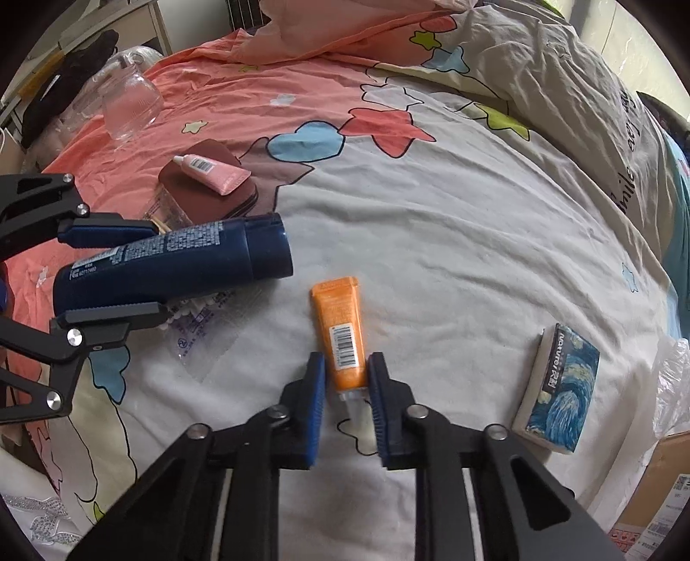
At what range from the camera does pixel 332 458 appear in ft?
0.353

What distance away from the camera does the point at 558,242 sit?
151 mm

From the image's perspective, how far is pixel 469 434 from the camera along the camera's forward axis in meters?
0.069

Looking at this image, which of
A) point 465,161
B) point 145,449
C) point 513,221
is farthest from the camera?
point 465,161

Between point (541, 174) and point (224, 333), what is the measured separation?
28.6 centimetres

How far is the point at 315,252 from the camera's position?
5.84 inches

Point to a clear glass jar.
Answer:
(129,101)

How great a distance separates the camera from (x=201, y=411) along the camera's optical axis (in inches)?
4.51

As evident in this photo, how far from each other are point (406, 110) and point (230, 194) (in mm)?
184

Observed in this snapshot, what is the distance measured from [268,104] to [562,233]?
29.5 cm

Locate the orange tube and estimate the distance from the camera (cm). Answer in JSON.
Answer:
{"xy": [340, 332], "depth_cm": 12.2}

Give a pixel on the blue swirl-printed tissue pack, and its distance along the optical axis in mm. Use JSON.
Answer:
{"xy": [556, 388], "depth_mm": 97}

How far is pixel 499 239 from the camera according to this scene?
0.492ft

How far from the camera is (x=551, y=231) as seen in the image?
15.5cm

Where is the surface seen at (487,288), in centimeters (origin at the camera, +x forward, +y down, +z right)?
(13.8, -0.4, 8.2)

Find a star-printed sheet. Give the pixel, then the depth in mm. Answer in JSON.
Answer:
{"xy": [431, 259], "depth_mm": 146}

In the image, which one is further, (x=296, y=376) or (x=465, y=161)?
(x=465, y=161)

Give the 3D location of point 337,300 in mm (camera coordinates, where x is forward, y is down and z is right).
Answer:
(131, 2, -4)

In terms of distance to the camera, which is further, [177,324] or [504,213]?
[504,213]

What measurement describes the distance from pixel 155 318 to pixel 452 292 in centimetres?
15.1

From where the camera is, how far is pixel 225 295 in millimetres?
134
